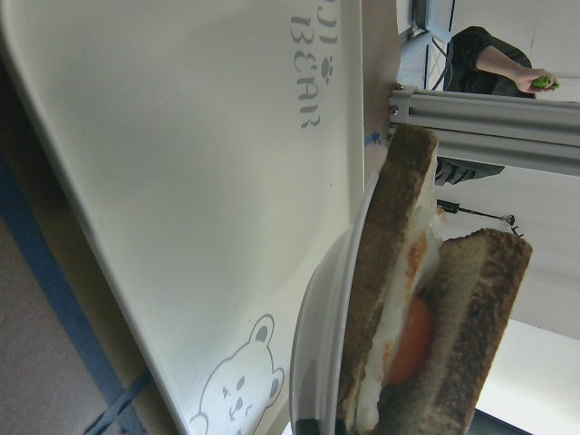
How far is pixel (428,419) from me, looking through this camera?
14.7 cm
How far apart, point to point, are pixel (206,159) and pixel (240,364)?
16.1 cm
Could you tell me how far apart pixel (184,99) and pixel (91,292) really are?
10.0 cm
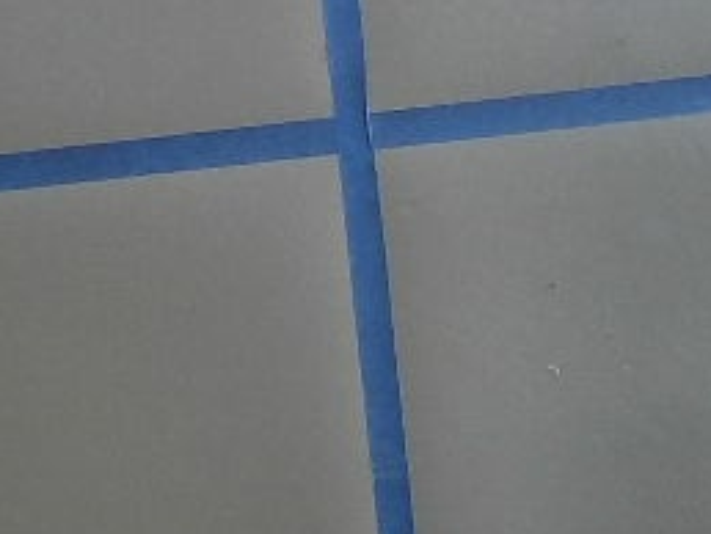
How far is pixel (411,232) from me, looking through this camera?
34.9 cm
How far apart, point to point, are pixel (161,83) and pixel (643,114)?
12.9 cm
Could you tell me how far apart pixel (538,81) and pixel (23,86) really are?
13.8 cm
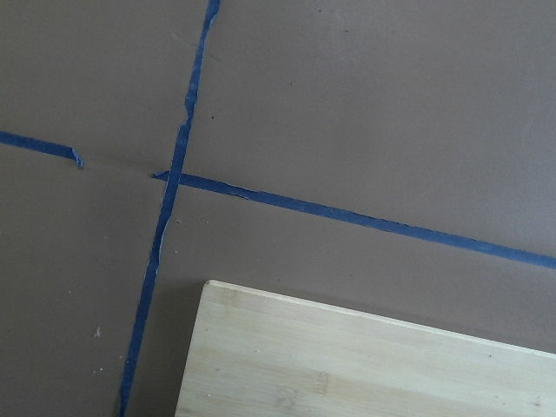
How far is pixel (303,399) from me, looking through this camera?
34.3 cm
How far apart, point to point, are pixel (294,14) and pixel (182,183)?
17.7 cm
Could you tell me how far apart pixel (80,229) and pixel (73,234) really are?
0.8 cm
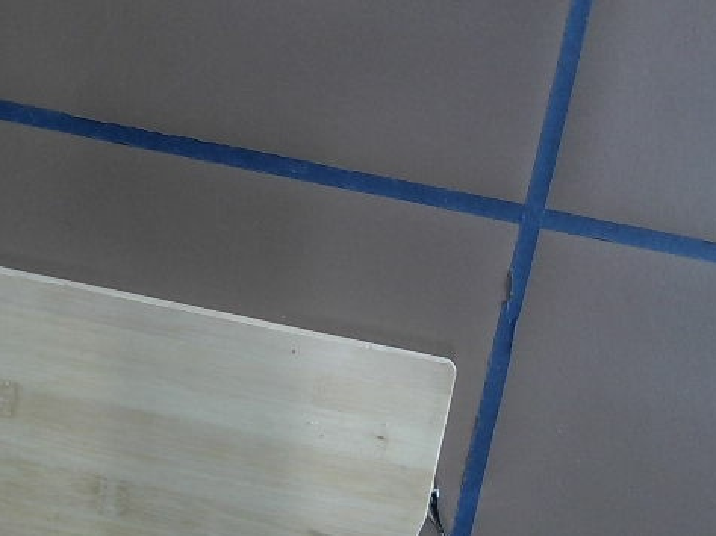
How far is pixel (259,356) from me, looking through this camera?
35.0 cm
How far apart, point to point, are pixel (94,61) and pixel (259,356)?
17.3 cm
Could you tell me how far apart pixel (583,121) and pixel (556,8) really are?
5.8 cm
